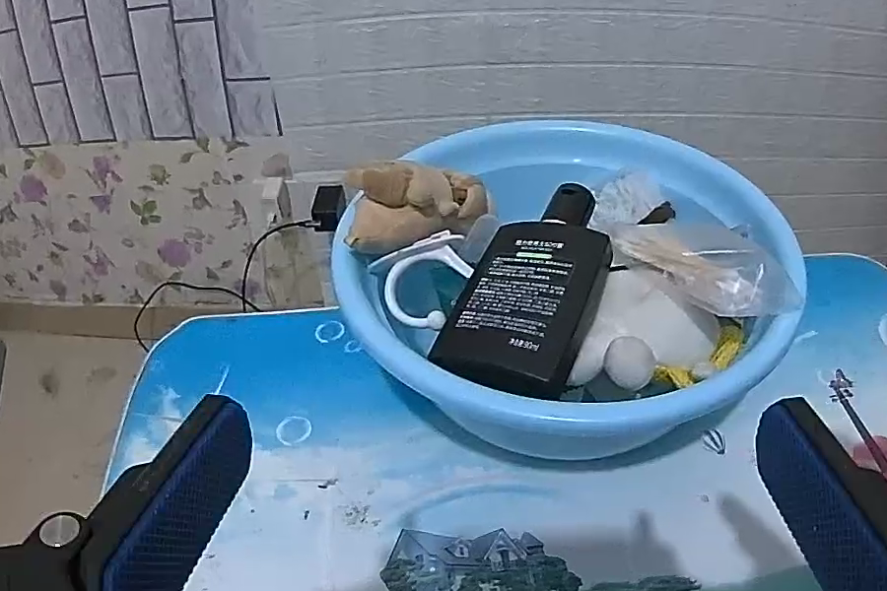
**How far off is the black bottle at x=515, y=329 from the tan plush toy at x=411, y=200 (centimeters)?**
That's roughly 9 centimeters.

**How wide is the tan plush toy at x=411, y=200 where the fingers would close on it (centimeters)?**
I'd estimate 4 centimeters.

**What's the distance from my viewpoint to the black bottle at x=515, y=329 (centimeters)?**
Looks like 25 centimeters.

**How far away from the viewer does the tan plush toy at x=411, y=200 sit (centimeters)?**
Approximately 31 centimeters.

